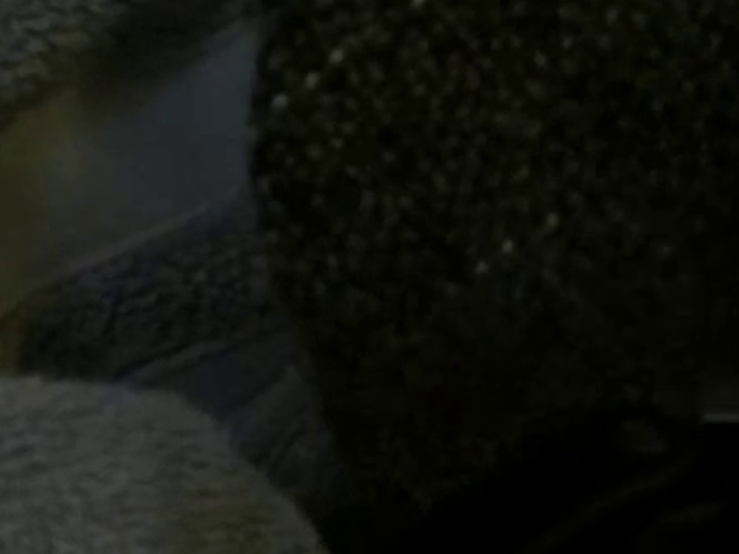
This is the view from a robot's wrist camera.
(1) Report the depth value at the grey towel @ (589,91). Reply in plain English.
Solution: That's 13.9 centimetres.
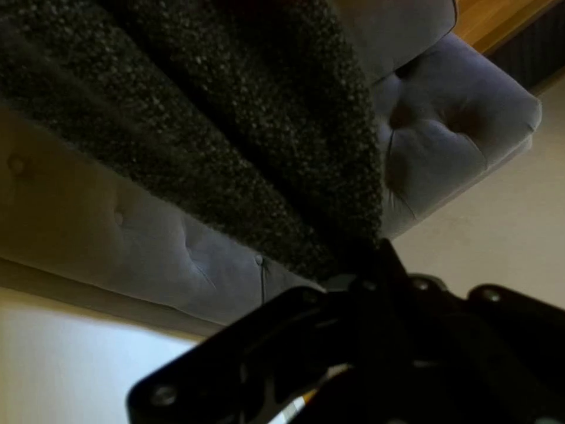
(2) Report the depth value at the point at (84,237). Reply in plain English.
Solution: That's 59.7 centimetres.
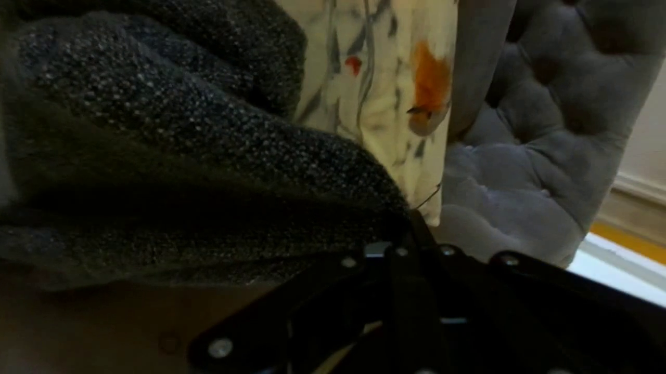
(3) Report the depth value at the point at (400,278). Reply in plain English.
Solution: That's 10.7 centimetres.
